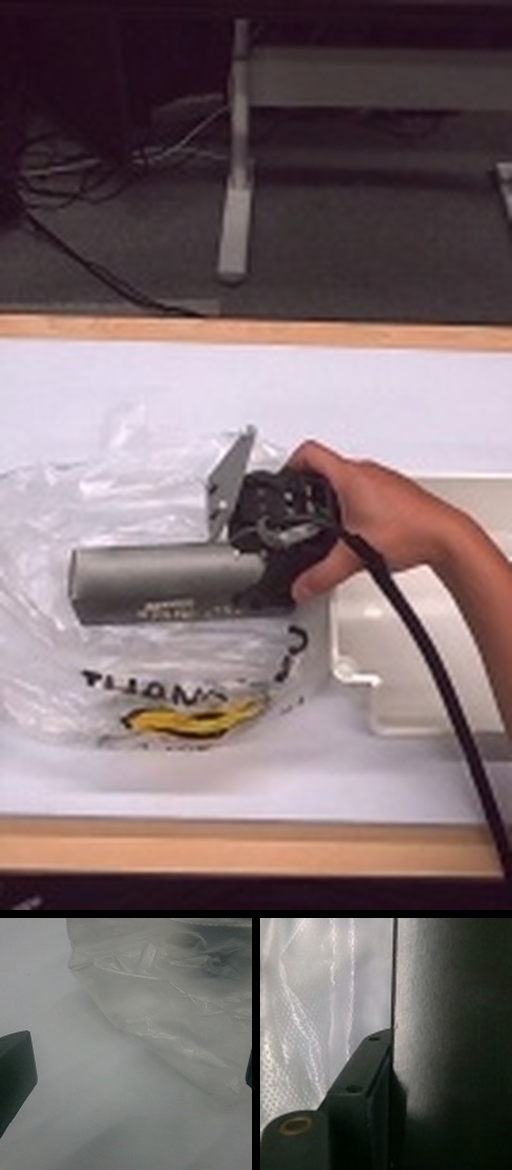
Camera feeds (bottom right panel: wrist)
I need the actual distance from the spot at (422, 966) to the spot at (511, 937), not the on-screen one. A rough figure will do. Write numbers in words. two centimetres
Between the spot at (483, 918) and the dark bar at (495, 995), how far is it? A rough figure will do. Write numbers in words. two centimetres
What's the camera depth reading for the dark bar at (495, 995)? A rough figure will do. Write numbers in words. eight centimetres
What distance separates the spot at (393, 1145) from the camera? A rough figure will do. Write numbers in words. eight centimetres
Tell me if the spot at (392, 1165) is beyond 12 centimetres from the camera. no
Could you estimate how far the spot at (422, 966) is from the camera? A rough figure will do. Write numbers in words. eight centimetres
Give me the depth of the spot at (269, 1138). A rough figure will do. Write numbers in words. seven centimetres
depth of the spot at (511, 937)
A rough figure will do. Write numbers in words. eight centimetres
